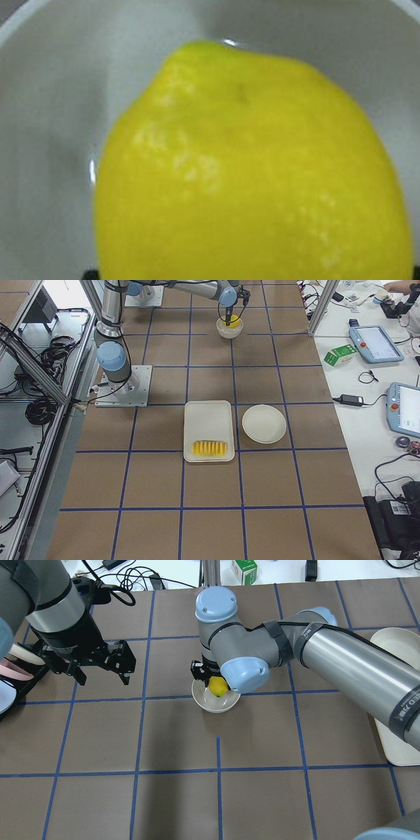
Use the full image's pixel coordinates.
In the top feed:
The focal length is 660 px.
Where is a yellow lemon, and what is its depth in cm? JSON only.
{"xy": [251, 233], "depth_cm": 11.7}
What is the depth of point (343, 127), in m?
0.13
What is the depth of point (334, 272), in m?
0.12
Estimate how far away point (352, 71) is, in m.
0.22
